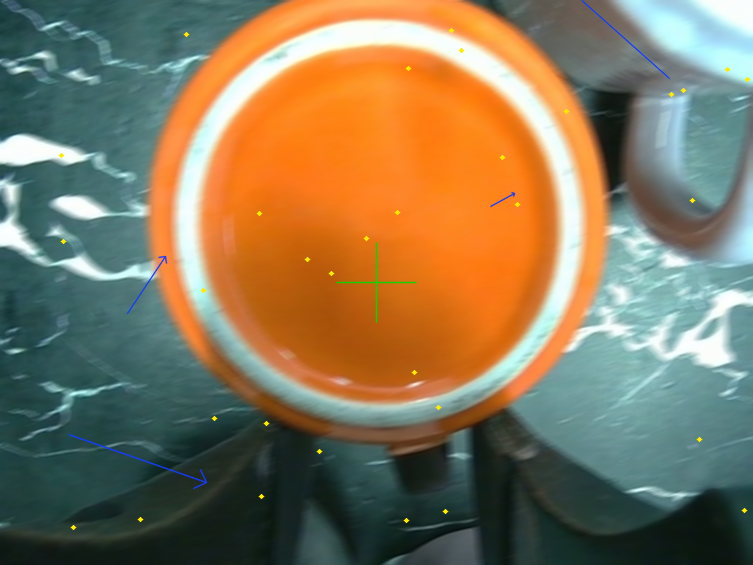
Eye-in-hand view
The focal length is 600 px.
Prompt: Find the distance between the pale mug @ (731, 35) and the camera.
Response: Approximately 9.8 centimetres.

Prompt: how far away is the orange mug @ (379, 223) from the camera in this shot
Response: Approximately 10.5 centimetres.

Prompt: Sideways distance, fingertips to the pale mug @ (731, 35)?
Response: 5.9 centimetres to the right.

